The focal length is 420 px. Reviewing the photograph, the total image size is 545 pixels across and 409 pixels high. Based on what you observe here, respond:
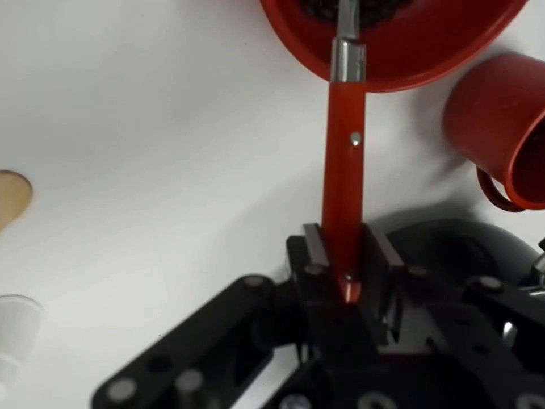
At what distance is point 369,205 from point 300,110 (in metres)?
0.111

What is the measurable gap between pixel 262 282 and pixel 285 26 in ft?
0.451

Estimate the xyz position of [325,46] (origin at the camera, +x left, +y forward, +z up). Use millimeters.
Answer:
(-29, 234, 88)

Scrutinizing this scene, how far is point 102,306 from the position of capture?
34.2 cm

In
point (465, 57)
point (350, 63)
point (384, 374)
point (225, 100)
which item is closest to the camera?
point (384, 374)

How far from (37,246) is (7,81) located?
119mm

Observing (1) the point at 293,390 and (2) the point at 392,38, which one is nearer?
(1) the point at 293,390

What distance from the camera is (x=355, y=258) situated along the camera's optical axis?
158 millimetres

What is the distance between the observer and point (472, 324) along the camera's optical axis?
0.324 ft

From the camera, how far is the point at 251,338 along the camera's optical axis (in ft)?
0.362

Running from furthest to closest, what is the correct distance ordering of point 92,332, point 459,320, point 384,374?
1. point 92,332
2. point 459,320
3. point 384,374

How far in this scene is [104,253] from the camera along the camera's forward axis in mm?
315

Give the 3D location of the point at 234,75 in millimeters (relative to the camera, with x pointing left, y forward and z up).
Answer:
(24, 268, 83)

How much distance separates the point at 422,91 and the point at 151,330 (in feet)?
0.984

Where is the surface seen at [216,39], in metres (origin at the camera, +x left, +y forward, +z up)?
(0.034, 0.254, 0.101)

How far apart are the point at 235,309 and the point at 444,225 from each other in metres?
0.309

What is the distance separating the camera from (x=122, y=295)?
0.342 metres

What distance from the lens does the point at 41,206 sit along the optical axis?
11.13 inches

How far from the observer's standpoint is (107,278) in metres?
0.329

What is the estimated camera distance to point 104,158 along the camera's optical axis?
0.276m

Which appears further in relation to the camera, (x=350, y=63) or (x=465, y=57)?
(x=465, y=57)

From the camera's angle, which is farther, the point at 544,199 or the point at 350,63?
the point at 544,199
